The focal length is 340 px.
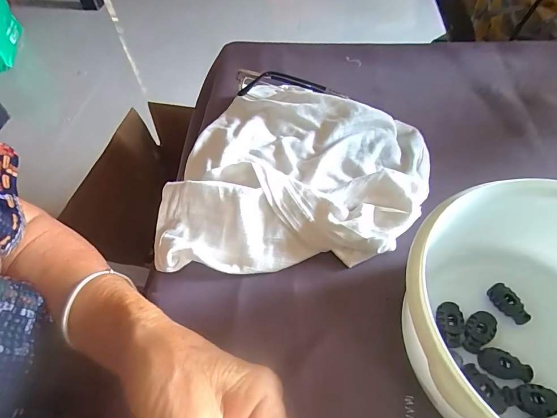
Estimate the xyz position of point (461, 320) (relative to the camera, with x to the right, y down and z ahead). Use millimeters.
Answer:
(123, 75, 230)

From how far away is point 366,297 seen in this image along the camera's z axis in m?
0.247

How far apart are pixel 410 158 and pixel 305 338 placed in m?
0.175

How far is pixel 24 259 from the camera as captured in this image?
0.252 meters

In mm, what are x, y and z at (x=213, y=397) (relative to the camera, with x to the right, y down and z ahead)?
(-32, 93, 169)

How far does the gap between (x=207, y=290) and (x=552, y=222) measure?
246mm

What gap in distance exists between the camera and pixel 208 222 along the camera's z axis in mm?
280

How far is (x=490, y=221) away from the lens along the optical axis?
23.3 cm

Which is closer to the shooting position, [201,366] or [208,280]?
[201,366]

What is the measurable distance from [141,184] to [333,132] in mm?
595

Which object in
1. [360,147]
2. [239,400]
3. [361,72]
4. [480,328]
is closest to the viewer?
[239,400]

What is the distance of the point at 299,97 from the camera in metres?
0.335

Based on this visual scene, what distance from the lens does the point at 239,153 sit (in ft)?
0.994

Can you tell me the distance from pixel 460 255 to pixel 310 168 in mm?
132

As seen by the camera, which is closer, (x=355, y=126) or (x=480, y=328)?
(x=480, y=328)

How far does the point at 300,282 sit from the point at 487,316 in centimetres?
12.9

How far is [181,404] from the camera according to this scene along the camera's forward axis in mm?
162

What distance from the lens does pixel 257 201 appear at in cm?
27.3

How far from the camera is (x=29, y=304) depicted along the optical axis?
8.70 inches

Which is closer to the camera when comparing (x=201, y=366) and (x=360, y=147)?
(x=201, y=366)

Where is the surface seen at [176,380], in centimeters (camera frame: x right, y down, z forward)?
(-5.0, 8.5, 16.8)

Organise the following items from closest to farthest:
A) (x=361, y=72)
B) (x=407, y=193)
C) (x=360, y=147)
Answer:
(x=407, y=193)
(x=360, y=147)
(x=361, y=72)

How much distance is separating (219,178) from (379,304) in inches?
6.27
